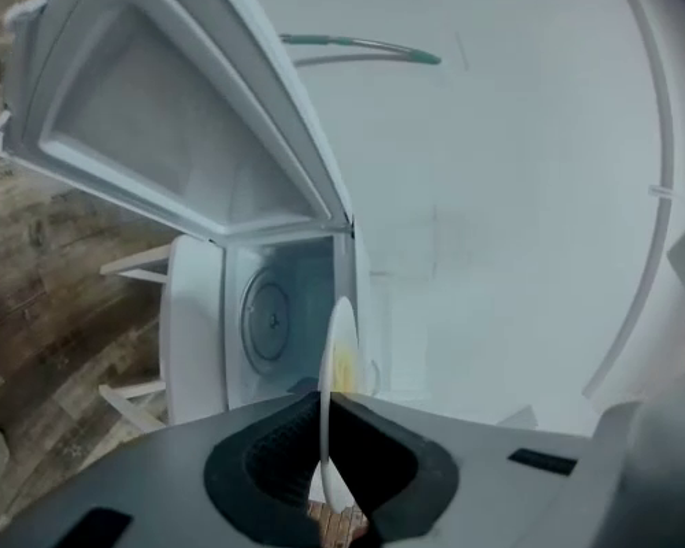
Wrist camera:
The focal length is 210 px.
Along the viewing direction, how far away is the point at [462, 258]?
63.9 centimeters
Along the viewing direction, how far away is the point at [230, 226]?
29.1 centimeters
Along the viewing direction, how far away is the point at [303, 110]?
11.9 centimeters
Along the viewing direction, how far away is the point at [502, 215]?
56.9 centimeters
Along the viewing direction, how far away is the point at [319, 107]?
51.9 centimeters
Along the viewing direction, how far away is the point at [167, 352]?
23.1 centimeters
